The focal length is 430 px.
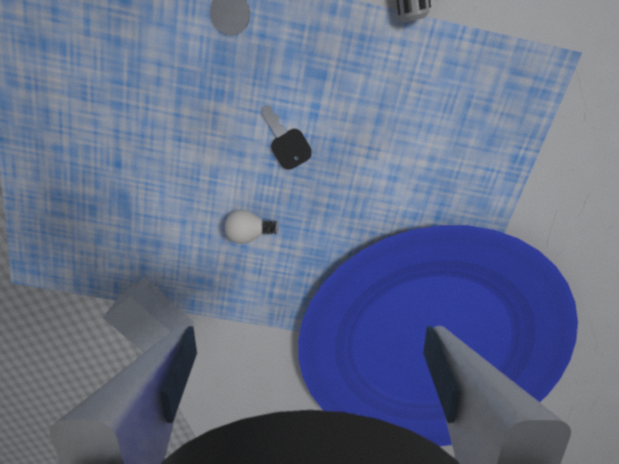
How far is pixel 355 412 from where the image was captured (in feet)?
1.343

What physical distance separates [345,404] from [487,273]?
17.8cm

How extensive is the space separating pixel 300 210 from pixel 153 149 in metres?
0.118

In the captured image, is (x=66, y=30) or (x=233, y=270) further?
(x=233, y=270)

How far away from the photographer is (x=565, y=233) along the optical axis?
34.4 cm

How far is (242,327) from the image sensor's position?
0.385 meters

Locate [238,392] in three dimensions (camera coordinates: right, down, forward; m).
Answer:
(-0.068, 0.155, 0.416)

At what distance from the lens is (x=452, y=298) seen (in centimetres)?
36.5

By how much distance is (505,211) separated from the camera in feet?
1.104

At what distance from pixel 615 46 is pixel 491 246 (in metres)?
0.156

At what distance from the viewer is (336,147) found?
317 millimetres

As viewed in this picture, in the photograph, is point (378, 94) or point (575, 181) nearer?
point (378, 94)

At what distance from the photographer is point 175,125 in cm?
31.1

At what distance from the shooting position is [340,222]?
0.342m

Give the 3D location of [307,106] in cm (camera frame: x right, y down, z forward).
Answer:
(-0.2, -8.9, 30.5)

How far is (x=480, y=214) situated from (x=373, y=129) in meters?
0.109

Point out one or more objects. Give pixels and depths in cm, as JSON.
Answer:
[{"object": "coin", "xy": [229, 15], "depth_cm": 28.0}, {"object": "key", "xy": [287, 143], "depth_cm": 31.2}, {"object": "plate", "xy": [434, 288], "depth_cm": 36.1}, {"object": "bulb", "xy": [248, 227], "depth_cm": 31.8}]

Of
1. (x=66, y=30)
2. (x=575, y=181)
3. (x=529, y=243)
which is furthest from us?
(x=529, y=243)
